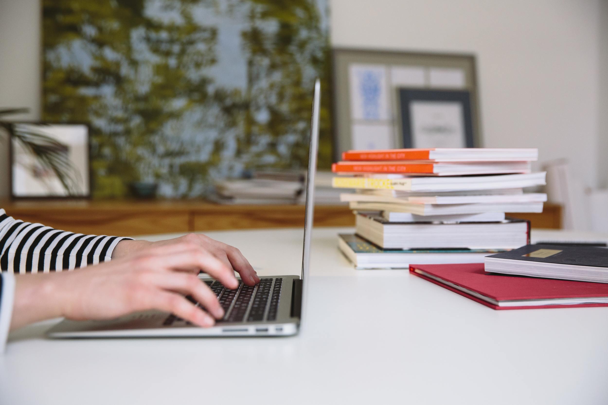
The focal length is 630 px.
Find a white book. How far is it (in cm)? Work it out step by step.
Pixel: (447, 198)
Endpoints: (340, 200), (546, 198)
Span in pixels = sqrt((546 - 340)^2 + (200 - 198)^2) = 206 px
Physical span: about 26.2 cm
Distance from the camera = focal length * physical span / span in pixels = 630 * 26.2 / 206 = 80.1 cm
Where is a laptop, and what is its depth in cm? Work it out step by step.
Pixel: (239, 302)
Endpoints: (49, 336), (309, 244)
Span in pixels = sqrt((309 - 49)^2 + (336 - 244)^2) = 276 px
Physical span: about 24.6 cm
Distance from the camera = focal length * physical span / span in pixels = 630 * 24.6 / 276 = 56.2 cm
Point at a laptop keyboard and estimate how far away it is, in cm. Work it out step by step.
Pixel: (244, 302)
Endpoints: (167, 316), (280, 296)
Span in pixels = sqrt((280 - 167)^2 + (316 - 296)^2) = 115 px
Physical span: about 11.1 cm
Distance from the camera = focal length * physical span / span in pixels = 630 * 11.1 / 115 = 60.8 cm
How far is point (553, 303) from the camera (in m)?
0.634
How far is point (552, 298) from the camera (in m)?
0.629
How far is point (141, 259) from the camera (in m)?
0.549
